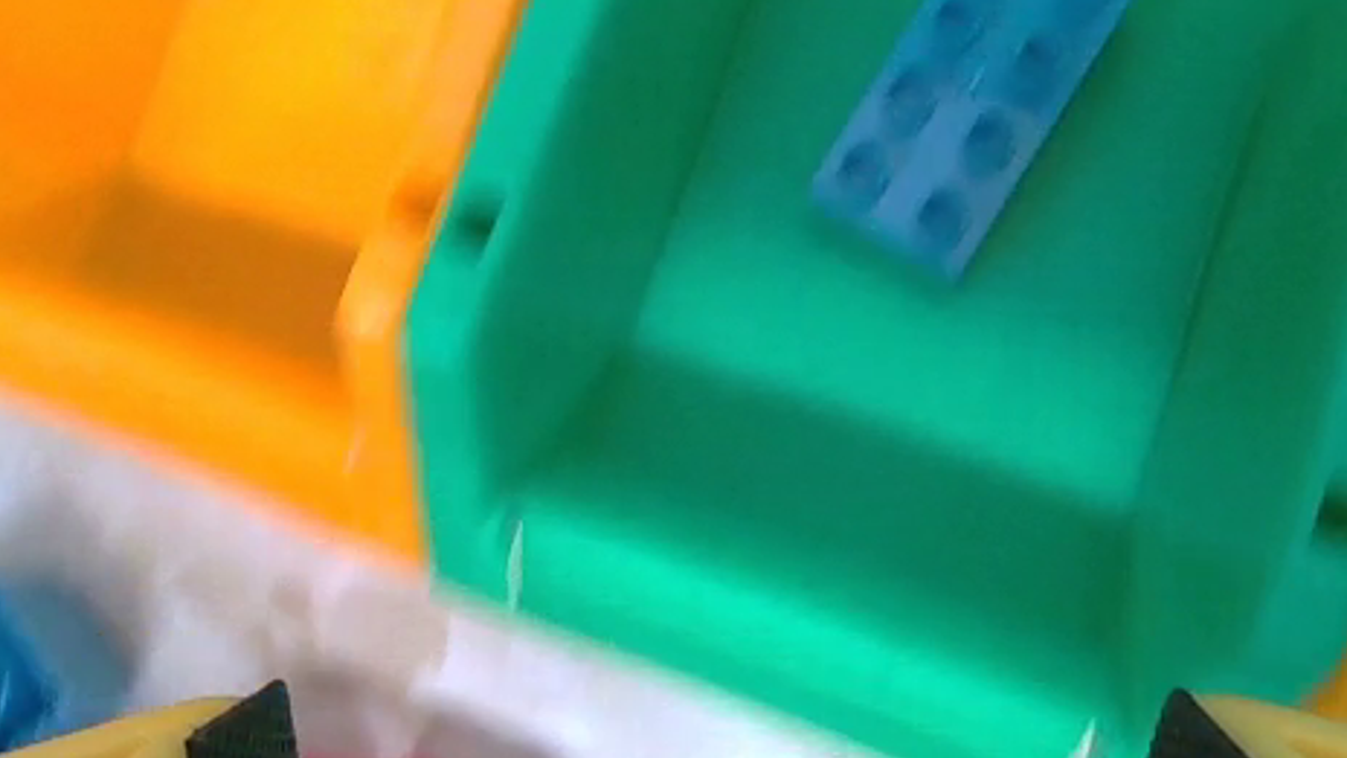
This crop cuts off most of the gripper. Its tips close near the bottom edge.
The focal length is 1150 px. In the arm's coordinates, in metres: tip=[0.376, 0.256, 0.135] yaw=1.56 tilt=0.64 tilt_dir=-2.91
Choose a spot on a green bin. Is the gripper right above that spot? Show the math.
Green bin: pixel (474, 402)
Spot straight below the gripper: (804, 644)
Offset right in the image ≈ -0.042 m
Offset up in the image ≈ 0.035 m
Image right, in the arm's axes = (cos(yaw), sin(yaw)) = (cos(1.56), sin(1.56)) = (0.011, 1.000)
Image up, in the arm's axes = (-sin(yaw), cos(yaw)) = (-1.000, 0.011)
Move = offset right × image right + offset up × image up = -0.042 × (0.011, 1.000) + 0.035 × (-1.000, 0.011) = (-0.035, -0.042) m
Goal = tip + move = (0.376, 0.256) + (-0.035, -0.042) = (0.341, 0.214) m
Distance to move = √((-0.035)² + (-0.042)²) = 0.055 m
Lined up (within 0.02 m)? 0.055 ≥ 0.02, so no
